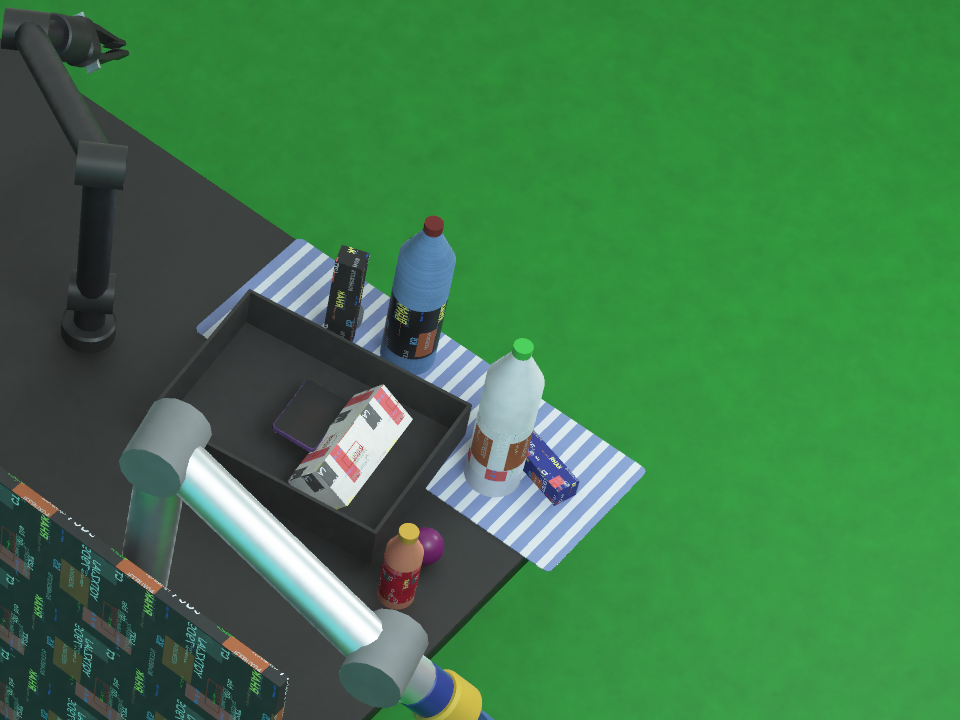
The phone at pixel (309,415) has a depth from the camera of 5.11 metres.
The phone at pixel (309,415) lies at a distance from the bottle at pixel (401,568) of about 0.34 metres.
As for pixel (642,42) and pixel (518,441), the farther away is pixel (642,42).
The straight-line distance between pixel (369,189) and the box at pixel (352,447) is 1.53 metres.
From where the picture was taken, the box at pixel (352,447) is about 5.04 metres away.
Given pixel (230,330) and pixel (369,189), the farther one from the lens is pixel (369,189).
